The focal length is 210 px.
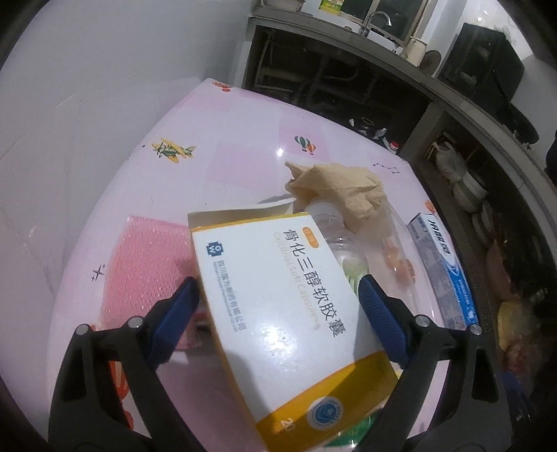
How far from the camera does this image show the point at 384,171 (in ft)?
1.313

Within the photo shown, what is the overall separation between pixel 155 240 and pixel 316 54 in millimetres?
1422

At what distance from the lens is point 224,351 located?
2.90 inches

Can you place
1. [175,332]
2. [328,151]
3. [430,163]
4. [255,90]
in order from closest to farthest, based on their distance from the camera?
1. [175,332]
2. [328,151]
3. [430,163]
4. [255,90]

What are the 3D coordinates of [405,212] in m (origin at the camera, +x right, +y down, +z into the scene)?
(0.222, -0.016, 0.334)

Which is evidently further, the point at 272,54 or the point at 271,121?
the point at 272,54

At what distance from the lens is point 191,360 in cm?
13.0

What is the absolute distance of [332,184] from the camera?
7.49 inches

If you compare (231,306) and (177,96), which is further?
(177,96)

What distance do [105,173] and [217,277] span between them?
0.266 meters

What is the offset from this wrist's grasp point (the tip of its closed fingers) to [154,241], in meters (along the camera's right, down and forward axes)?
(-0.099, -0.018, 0.017)

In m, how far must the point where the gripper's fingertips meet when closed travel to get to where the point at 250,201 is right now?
0.136

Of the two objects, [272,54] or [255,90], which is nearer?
[272,54]

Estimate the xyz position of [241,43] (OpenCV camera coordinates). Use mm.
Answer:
(-192, -860, 759)

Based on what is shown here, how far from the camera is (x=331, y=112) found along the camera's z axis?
1.294 meters

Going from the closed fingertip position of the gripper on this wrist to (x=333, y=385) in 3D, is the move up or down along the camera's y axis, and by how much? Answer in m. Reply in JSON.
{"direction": "down", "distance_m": 0.035}

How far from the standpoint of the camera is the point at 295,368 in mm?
73

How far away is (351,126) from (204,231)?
4.014ft

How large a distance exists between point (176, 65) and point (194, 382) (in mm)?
510

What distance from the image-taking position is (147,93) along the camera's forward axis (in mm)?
262

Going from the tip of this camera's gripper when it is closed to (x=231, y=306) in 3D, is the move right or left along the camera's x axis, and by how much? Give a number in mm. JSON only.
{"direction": "left", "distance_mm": 21}

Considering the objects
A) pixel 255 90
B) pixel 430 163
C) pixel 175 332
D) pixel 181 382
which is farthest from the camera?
pixel 255 90

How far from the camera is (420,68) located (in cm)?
100.8

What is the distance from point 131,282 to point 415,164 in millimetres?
1222

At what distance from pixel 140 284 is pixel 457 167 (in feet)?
3.819

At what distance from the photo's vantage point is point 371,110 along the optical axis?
123.6 cm

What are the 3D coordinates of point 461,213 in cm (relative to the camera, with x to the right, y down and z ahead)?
(78.8, -3.4, 68.2)
